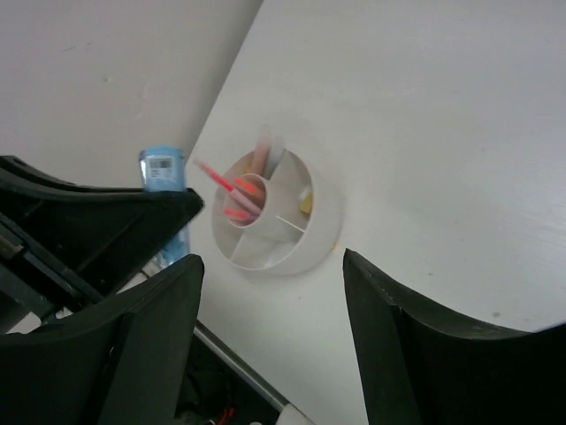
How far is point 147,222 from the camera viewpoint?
207mm

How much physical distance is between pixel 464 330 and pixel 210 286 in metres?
0.501

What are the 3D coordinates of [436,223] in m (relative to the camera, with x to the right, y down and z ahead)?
(0.167, 0.009, 0.383)

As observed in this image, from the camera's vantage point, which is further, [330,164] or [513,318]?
[330,164]

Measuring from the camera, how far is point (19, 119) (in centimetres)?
45.4

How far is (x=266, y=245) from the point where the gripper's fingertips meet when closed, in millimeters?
270

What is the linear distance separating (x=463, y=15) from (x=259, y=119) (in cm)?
30.9

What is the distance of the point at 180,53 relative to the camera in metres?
0.581

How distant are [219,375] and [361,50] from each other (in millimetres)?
487

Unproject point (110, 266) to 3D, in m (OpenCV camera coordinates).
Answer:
(-0.099, 0.029, 0.199)

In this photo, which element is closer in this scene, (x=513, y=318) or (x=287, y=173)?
(x=513, y=318)

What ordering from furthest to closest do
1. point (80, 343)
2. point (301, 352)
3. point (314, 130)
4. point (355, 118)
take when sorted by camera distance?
1. point (314, 130)
2. point (355, 118)
3. point (301, 352)
4. point (80, 343)

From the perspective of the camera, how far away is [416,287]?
0.379 m

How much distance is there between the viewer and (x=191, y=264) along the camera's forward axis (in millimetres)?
132

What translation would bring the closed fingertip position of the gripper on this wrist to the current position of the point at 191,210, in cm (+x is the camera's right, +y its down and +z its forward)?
(-5.3, -2.2, 6.9)

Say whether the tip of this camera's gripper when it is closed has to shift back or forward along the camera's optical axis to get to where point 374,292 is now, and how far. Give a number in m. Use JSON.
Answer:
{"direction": "back", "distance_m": 0.051}

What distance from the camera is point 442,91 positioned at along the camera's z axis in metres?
0.413

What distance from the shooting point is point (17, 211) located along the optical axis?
176 millimetres

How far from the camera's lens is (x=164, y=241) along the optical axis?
21.3 centimetres

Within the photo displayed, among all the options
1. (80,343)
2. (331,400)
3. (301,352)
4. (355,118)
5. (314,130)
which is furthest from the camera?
(314,130)

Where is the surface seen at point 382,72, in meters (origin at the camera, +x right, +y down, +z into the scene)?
(0.131, -0.190, 0.464)

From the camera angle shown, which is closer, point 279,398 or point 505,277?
point 505,277

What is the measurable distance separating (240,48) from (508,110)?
0.458 m

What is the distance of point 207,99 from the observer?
2.121 feet

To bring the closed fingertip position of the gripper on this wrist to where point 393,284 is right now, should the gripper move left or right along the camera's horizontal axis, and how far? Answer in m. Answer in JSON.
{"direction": "right", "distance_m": 0.038}

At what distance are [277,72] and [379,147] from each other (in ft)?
0.772
